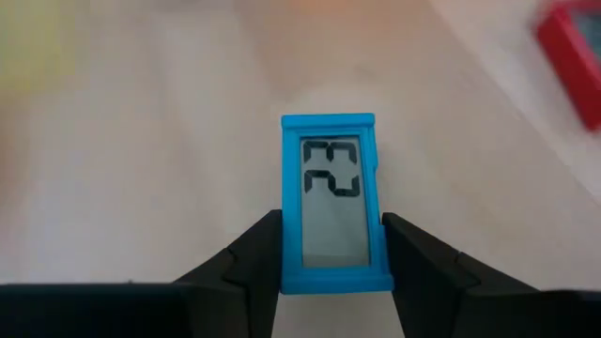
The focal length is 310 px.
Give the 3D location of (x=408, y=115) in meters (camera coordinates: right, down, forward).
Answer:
(0.048, -0.026, 0.137)

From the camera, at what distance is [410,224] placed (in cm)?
9.4

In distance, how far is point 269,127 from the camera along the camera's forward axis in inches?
5.60

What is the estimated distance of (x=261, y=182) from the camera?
134mm

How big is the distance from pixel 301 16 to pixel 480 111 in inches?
4.02

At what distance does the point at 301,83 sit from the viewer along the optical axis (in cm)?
14.9

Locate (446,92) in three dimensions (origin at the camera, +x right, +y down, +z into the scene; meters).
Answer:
(0.066, -0.036, 0.139)

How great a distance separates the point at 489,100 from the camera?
0.442 feet

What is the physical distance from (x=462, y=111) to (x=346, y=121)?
64 millimetres

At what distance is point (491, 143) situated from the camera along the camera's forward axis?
0.420ft

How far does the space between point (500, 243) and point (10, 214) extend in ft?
0.70

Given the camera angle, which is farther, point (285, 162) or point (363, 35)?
point (363, 35)

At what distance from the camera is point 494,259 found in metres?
0.11

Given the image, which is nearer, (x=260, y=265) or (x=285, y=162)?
(x=260, y=265)

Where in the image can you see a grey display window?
[329,201]

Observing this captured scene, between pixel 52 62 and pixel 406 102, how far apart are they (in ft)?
0.65

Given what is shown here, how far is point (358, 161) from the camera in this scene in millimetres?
103

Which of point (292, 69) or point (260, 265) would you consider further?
point (292, 69)
